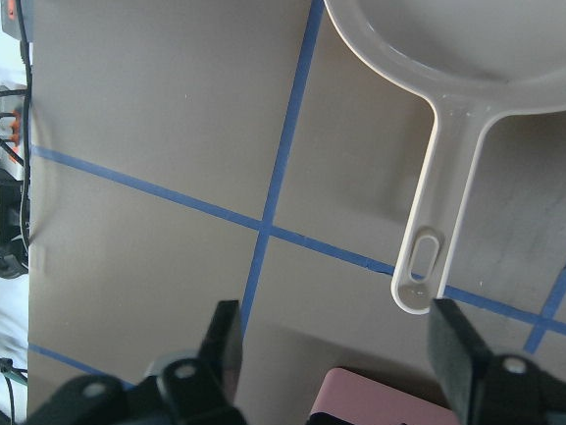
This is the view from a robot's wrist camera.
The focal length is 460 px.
what depth is the spot at 427,414 at
(in cm) Leave out the unit. 38.8
Given the spot at 369,400 and the spot at 479,89, return the one farther from the camera. spot at 369,400
How much distance separates the camera from the spot at 454,191 (cm)? Leave out the unit. 27.2
What's the depth to the spot at 416,317 (cm)? Leave out the unit. 38.4
depth of the spot at 126,237
(in cm) Leave out the unit. 44.0
